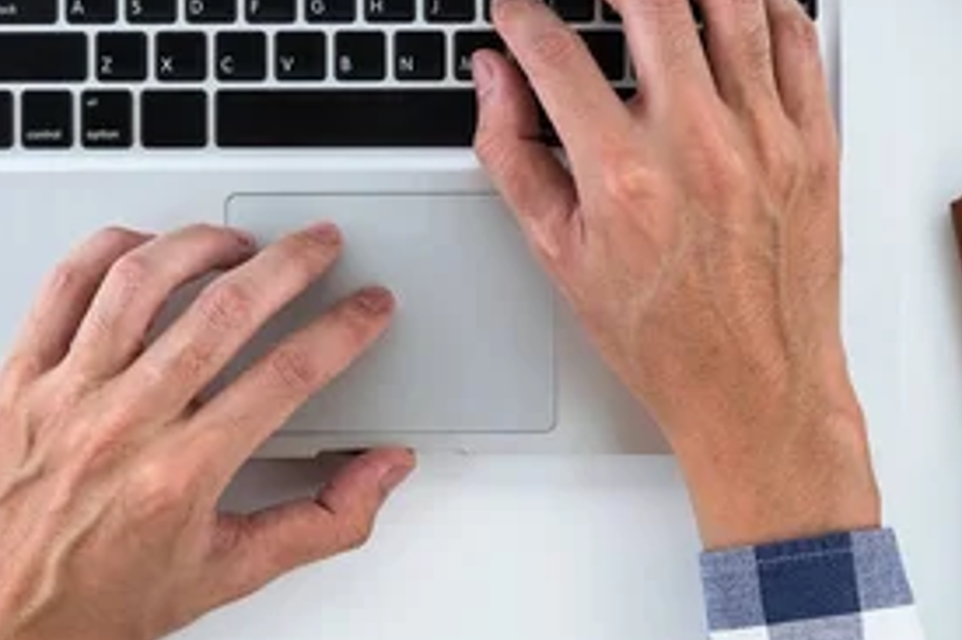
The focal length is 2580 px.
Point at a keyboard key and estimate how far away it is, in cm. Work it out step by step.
Pixel: (348, 117)
Opposite edges: (218, 120), (477, 117)
Size in pixels = √((477 − 218)² + (120 − 117)²) = 259 px
True size ≈ 8.1 cm
Distance = focal length × true size ÷ size in pixels = 2580 × 8.1 ÷ 259 = 80.7 cm
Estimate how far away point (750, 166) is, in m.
0.787
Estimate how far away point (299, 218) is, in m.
0.814
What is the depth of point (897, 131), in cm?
83.6
